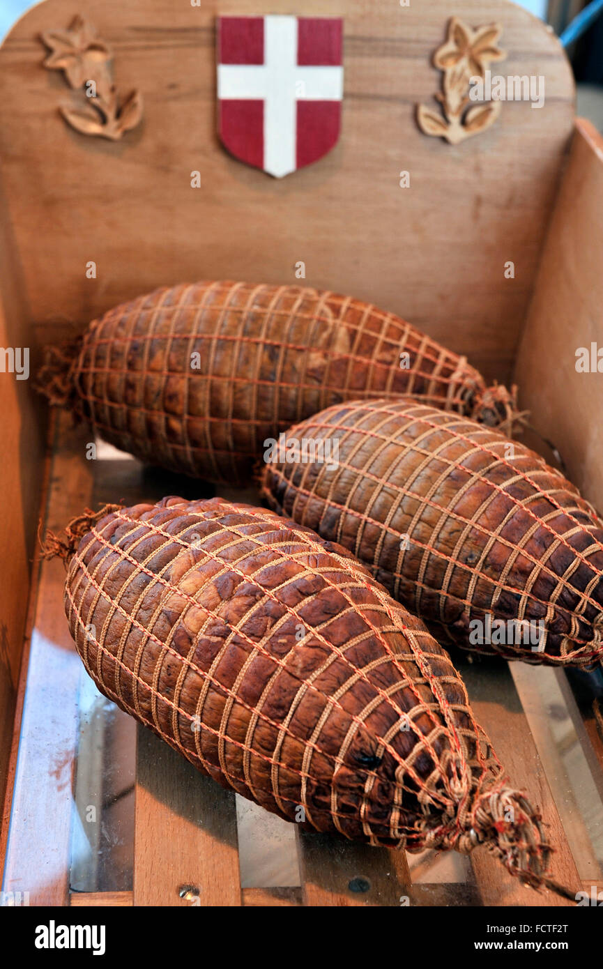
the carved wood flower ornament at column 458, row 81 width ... 5 cm
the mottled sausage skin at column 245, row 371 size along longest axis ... 28 cm
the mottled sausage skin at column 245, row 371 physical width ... 11 cm
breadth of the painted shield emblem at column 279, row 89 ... 8 cm
